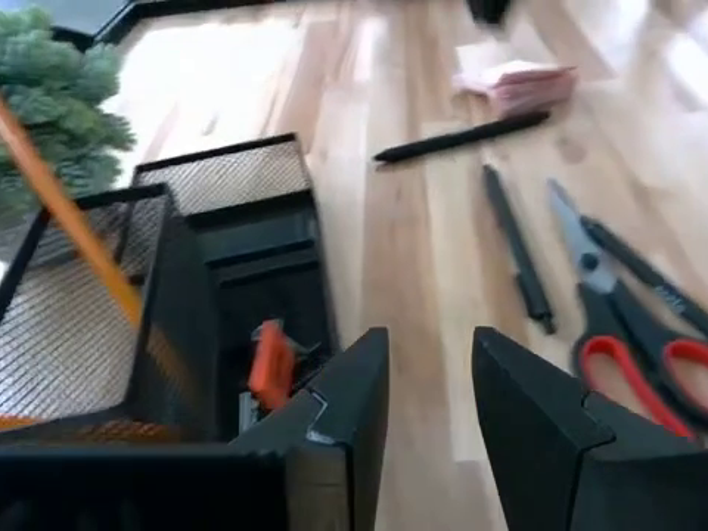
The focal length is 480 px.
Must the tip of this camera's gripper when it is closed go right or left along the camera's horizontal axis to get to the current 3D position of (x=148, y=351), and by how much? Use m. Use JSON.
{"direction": "left", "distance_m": 0.083}

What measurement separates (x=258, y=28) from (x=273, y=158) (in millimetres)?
362

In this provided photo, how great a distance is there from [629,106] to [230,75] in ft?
1.258

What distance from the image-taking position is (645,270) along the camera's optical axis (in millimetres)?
245

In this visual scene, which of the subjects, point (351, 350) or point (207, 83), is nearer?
point (351, 350)

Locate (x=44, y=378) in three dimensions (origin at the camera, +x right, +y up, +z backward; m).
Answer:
(-0.109, -0.040, -0.178)

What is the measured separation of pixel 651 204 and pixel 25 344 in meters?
0.328

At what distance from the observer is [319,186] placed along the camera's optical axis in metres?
0.354

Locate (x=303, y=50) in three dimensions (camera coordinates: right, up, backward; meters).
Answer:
(-0.055, 0.235, -0.531)

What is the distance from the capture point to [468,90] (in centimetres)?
41.8

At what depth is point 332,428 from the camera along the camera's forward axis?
0.062m

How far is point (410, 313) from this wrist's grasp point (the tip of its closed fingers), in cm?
15.2

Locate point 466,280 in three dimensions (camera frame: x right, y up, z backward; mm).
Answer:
(65, -9, -269)

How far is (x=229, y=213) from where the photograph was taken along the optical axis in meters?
0.338

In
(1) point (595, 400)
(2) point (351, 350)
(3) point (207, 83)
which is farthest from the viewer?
(3) point (207, 83)

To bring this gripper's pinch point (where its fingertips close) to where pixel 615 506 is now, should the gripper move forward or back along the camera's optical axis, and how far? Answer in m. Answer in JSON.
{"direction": "back", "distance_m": 0.059}

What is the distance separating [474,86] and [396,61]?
114mm

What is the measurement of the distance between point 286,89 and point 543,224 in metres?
0.296

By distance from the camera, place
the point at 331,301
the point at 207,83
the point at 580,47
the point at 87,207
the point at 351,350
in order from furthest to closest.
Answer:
the point at 207,83 → the point at 580,47 → the point at 331,301 → the point at 87,207 → the point at 351,350

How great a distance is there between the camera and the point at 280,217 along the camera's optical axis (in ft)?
1.089

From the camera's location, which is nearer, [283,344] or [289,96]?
[283,344]

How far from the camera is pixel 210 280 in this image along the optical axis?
23.6 cm

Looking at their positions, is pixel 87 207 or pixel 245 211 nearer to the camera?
pixel 87 207

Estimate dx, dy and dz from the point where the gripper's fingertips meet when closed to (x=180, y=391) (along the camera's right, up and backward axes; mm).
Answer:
(-79, -24, -63)

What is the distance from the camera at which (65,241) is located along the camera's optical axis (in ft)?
0.678

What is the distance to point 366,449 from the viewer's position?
0.071 m
